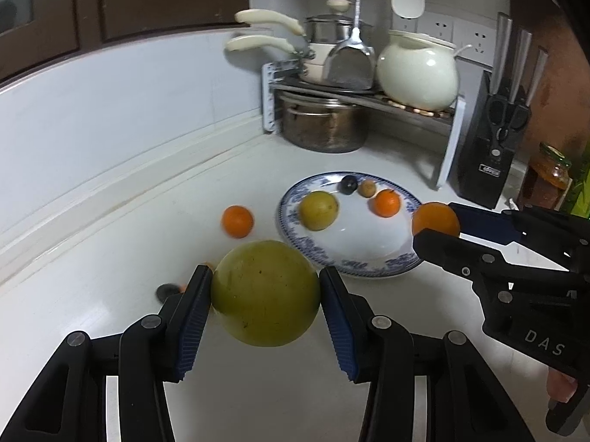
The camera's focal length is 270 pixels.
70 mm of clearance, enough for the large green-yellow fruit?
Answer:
Yes
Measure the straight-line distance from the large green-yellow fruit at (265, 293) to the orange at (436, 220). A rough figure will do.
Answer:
About 107 mm
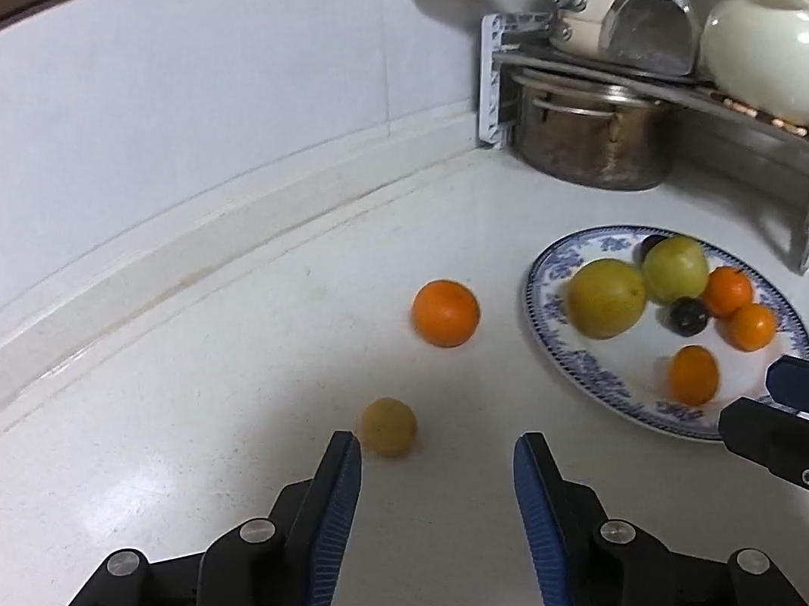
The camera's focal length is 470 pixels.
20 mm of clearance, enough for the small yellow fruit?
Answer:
No
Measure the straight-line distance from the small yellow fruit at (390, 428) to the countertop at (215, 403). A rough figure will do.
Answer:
About 113 mm
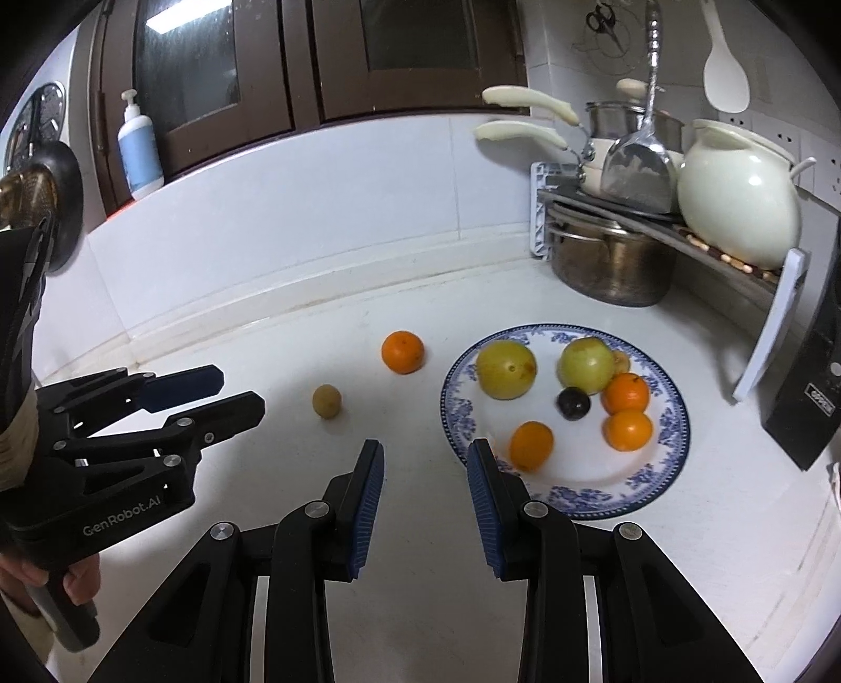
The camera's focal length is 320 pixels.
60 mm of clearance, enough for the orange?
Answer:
Yes
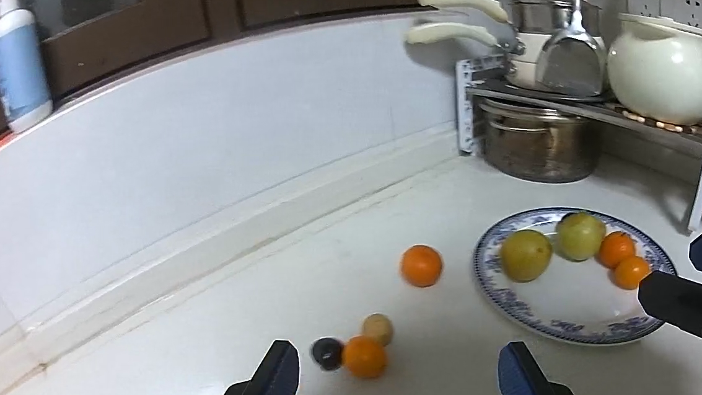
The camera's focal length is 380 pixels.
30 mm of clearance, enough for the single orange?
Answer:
No
